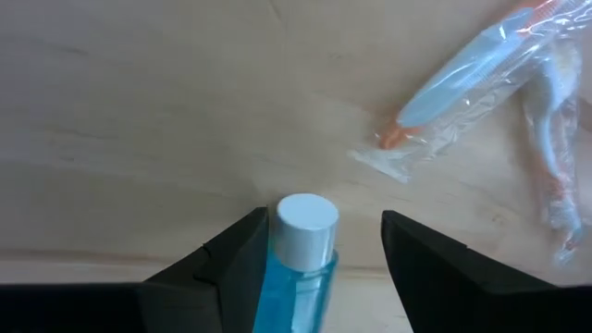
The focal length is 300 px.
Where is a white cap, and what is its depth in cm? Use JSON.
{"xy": [307, 212], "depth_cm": 10.9}
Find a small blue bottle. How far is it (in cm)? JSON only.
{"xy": [302, 258], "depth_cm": 10.8}
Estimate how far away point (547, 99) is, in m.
0.137
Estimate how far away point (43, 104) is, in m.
0.075
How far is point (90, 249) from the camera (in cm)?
9.8
